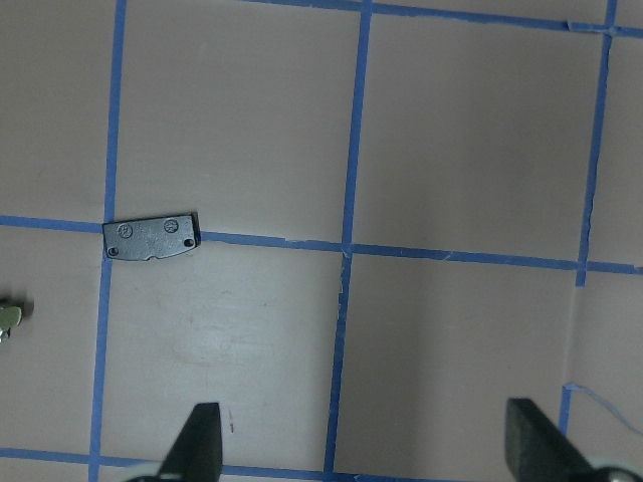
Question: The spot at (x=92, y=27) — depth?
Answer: 46 centimetres

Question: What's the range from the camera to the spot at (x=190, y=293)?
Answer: 47 centimetres

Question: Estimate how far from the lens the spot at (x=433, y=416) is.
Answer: 48 centimetres

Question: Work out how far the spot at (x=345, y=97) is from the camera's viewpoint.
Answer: 47 centimetres

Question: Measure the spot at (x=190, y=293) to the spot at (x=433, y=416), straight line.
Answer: 28 centimetres

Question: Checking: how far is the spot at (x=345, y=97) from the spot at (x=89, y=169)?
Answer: 26 centimetres

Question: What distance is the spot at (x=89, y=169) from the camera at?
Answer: 46 centimetres

